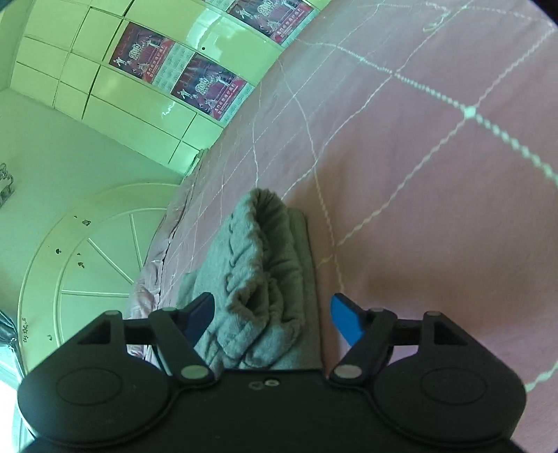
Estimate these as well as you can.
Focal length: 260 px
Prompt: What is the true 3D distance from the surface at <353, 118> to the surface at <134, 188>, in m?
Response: 1.744 m

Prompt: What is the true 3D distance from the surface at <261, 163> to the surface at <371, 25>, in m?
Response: 0.360 m

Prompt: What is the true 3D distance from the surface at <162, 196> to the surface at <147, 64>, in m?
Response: 1.014 m

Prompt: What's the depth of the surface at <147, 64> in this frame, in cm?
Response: 141.0 cm

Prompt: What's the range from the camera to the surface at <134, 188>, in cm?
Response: 162.0 cm

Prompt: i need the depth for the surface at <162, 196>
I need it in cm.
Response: 175.6 cm

